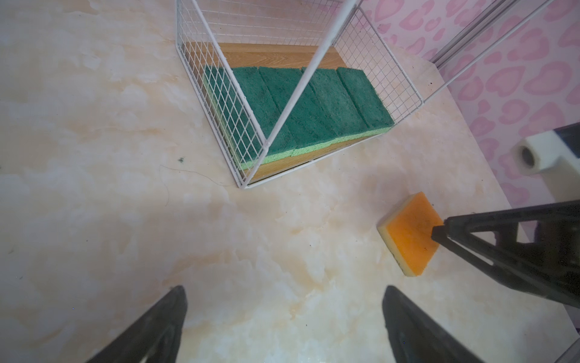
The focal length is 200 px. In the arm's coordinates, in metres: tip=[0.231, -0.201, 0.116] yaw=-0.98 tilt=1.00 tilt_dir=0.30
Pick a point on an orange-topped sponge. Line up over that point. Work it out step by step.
Orange-topped sponge: pixel (405, 230)
Going straight down, the gripper lands at: (229, 296)
Offset right in the picture ≈ 0.229 m
Offset up in the picture ≈ 0.073 m
Picture right, in the arm's axes = (cos(yaw), sin(yaw)) = (cos(-0.98), sin(-0.98)) = (0.557, -0.830)
Picture up, in the arm's axes = (-sin(yaw), cos(yaw)) = (0.830, 0.557)
Move = offset right × picture right + offset up × picture up = 0.229 × (0.557, -0.830) + 0.073 × (0.830, 0.557) = (0.188, -0.149) m
Goal = tip + move = (0.231, -0.201) + (0.188, -0.149) = (0.419, -0.350) m
Length of the move = √(0.188² + (-0.149)²) = 0.240 m
Already lined up (within 0.02 m)? 0.240 ≥ 0.02, so no
